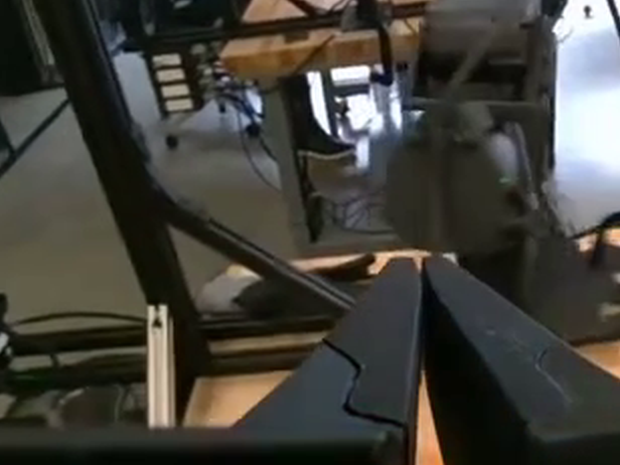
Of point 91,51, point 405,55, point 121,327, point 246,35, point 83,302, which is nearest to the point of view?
point 91,51

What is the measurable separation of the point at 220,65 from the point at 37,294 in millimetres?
1216

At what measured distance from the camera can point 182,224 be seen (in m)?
0.625

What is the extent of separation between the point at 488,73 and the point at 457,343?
0.314 m

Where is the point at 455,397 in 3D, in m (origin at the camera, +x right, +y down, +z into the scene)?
(0.019, 0.021, 0.084)

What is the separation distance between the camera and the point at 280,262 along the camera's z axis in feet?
2.143

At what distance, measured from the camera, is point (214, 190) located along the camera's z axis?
2.798 m

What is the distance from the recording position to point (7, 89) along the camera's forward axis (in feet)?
13.163

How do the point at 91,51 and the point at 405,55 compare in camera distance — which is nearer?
the point at 91,51

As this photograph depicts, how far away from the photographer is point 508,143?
1.100 feet

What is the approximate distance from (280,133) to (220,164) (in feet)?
4.138

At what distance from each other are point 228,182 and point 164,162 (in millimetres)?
435

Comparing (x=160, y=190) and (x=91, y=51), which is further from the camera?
(x=160, y=190)

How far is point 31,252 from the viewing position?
2.692m

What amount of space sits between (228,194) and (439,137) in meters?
2.461

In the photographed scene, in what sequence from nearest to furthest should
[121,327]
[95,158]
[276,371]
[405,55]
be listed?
[95,158]
[276,371]
[121,327]
[405,55]

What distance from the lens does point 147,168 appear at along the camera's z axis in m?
0.597

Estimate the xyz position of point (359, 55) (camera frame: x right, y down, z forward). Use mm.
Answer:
(121, -432, 1566)

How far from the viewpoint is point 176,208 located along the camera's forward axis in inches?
24.33

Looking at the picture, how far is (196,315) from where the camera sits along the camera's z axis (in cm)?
70.7

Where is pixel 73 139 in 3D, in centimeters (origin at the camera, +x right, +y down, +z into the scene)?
(-125.6, -50.1, 358.7)

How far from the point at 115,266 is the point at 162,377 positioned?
1.912 metres

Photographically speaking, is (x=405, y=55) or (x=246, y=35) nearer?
(x=405, y=55)
